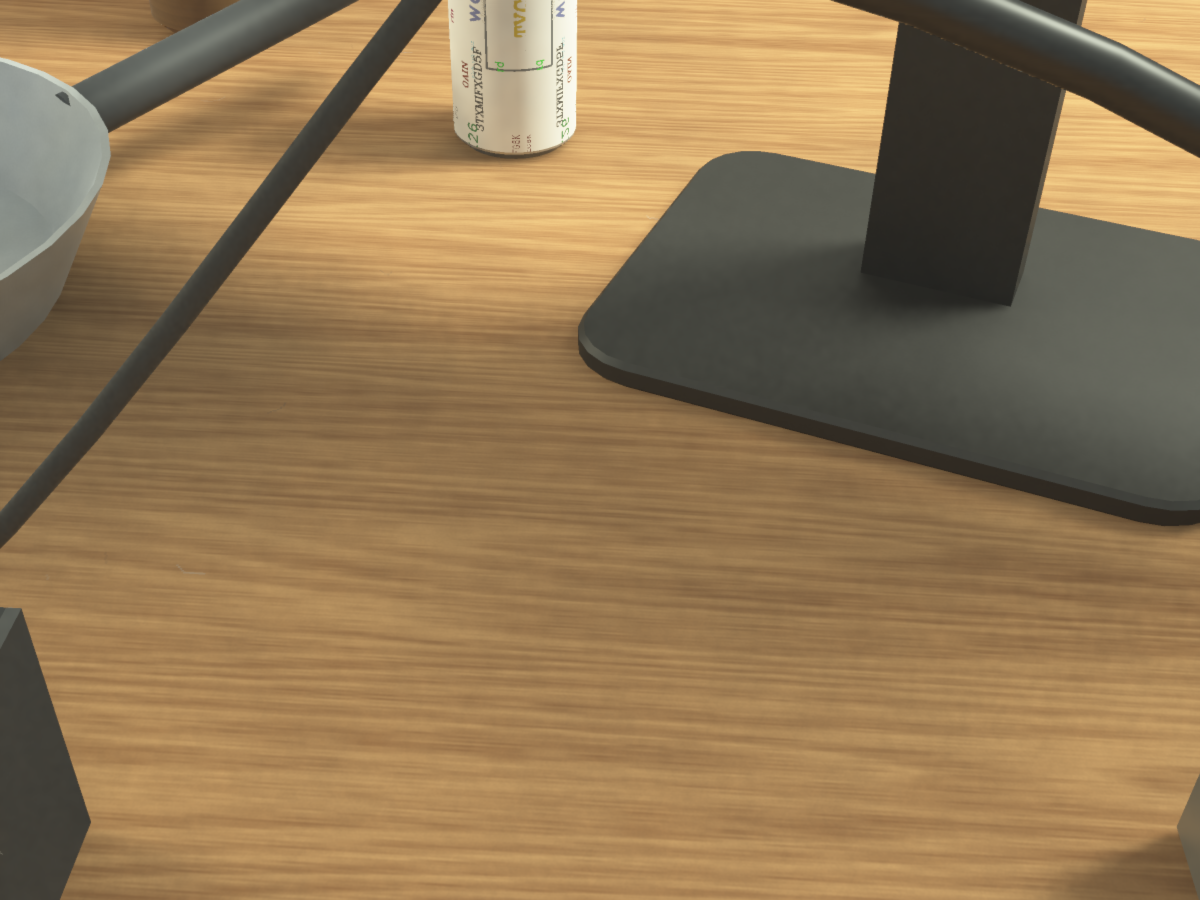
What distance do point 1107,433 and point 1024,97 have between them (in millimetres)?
112

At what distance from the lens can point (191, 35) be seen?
0.578m

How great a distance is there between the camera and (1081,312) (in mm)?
512

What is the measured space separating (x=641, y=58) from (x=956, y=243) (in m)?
0.248

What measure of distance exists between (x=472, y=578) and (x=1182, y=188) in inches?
14.58

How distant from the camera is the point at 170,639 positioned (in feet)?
1.293

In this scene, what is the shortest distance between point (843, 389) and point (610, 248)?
0.423 ft

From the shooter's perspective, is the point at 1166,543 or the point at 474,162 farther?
the point at 474,162

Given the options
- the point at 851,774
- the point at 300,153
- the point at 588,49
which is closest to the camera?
the point at 300,153

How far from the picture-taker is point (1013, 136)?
477 millimetres

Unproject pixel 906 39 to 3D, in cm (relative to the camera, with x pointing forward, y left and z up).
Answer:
(47.3, -10.0, 13.4)

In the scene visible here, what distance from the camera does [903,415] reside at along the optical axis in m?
0.463

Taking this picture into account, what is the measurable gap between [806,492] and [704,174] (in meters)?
0.189

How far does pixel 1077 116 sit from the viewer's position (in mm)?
658

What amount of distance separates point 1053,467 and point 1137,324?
9.4cm

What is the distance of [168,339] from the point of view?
20.6 centimetres

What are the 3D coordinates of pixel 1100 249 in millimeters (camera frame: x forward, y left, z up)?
(546, -189, 76)

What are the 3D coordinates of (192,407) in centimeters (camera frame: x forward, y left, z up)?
(47.6, 13.4, 1.4)

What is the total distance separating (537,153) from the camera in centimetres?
61.3

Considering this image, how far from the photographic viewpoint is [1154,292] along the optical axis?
0.523 meters

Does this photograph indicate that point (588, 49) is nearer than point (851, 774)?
No

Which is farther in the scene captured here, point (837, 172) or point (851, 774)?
point (837, 172)

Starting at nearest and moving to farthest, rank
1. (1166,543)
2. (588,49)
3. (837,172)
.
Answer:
(1166,543) → (837,172) → (588,49)
